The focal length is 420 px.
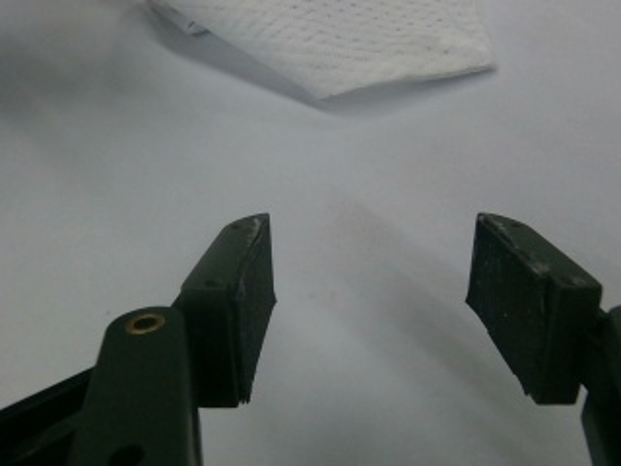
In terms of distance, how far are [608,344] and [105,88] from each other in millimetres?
252

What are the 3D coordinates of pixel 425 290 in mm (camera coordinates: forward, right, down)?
(140, 39, 19)

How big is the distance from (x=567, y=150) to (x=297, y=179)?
0.10 meters

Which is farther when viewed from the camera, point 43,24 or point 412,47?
point 43,24

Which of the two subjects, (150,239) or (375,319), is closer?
(375,319)

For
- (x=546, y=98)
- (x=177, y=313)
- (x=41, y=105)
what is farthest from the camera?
(x=41, y=105)

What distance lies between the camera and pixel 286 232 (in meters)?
0.17

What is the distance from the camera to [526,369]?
0.07m

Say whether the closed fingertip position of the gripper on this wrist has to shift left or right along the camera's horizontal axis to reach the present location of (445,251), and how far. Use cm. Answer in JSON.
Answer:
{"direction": "right", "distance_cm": 2.8}

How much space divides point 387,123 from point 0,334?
0.18 metres

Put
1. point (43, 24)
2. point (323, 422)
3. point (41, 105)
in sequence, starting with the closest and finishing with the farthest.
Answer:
point (323, 422) → point (41, 105) → point (43, 24)

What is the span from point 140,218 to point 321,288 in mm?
88

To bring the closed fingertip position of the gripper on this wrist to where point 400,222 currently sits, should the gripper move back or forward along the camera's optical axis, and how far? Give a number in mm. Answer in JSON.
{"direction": "forward", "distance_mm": 43}

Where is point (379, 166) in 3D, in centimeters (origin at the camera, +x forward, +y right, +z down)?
(16.8, 2.8, -2.7)

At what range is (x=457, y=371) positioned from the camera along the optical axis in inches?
4.98

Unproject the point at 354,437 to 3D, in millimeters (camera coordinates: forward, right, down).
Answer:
(126, 13, 61)

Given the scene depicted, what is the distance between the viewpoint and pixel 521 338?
0.08 metres

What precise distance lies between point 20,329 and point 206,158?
10.0cm

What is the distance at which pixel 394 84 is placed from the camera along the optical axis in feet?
0.61

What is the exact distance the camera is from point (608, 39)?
16.8cm

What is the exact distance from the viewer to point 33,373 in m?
0.17

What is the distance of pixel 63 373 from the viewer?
0.531 feet

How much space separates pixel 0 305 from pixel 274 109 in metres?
0.14

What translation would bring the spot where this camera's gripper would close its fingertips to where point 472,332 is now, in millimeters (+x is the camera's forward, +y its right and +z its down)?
(19, 33, 25)

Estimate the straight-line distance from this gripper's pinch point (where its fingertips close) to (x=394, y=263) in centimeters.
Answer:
3.9

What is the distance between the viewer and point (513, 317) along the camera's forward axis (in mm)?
78

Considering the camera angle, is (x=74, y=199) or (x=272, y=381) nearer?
(x=272, y=381)
